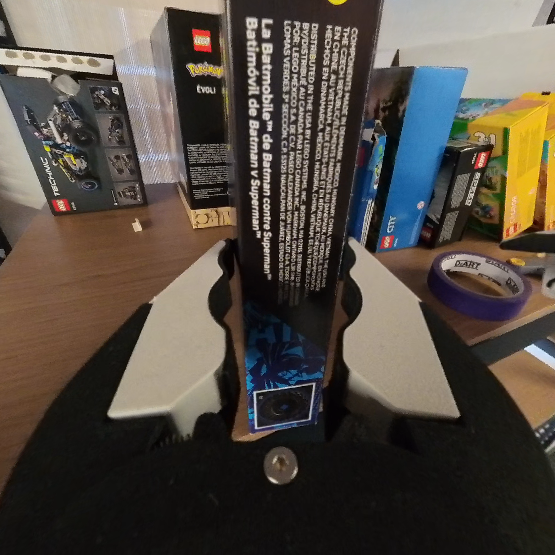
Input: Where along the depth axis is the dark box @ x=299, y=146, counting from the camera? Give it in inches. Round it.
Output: 4 in.
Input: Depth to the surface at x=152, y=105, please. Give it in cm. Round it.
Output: About 57 cm from the camera.
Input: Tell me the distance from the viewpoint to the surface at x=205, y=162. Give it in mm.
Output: Depth: 398 mm.
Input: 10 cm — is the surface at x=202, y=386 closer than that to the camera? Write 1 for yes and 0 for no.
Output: 1
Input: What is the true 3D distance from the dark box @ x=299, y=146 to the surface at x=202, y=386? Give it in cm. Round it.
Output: Around 8 cm.
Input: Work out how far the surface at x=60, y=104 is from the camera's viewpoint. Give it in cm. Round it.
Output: 41 cm, roughly.
